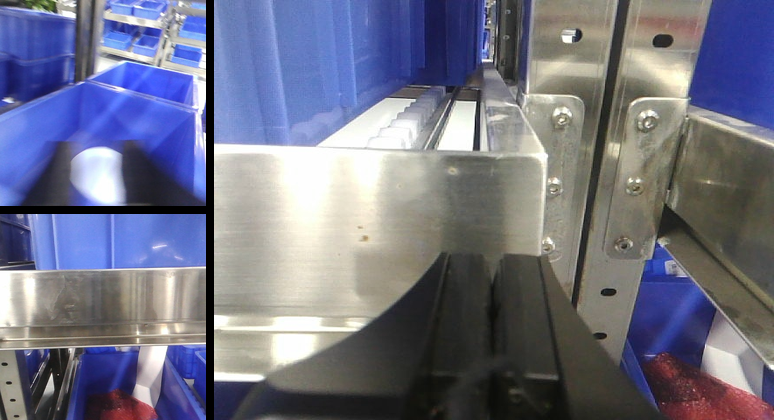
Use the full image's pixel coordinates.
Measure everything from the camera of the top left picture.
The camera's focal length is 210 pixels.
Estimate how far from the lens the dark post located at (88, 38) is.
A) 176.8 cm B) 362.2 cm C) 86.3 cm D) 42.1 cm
C
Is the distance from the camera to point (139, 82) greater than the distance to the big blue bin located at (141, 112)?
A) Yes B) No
A
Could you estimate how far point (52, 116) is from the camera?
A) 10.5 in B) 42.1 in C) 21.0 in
C
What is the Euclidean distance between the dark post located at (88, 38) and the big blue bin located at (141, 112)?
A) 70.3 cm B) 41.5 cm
B
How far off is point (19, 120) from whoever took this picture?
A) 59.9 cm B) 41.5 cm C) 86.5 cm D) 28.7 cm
B
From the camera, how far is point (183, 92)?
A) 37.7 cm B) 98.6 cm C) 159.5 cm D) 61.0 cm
B
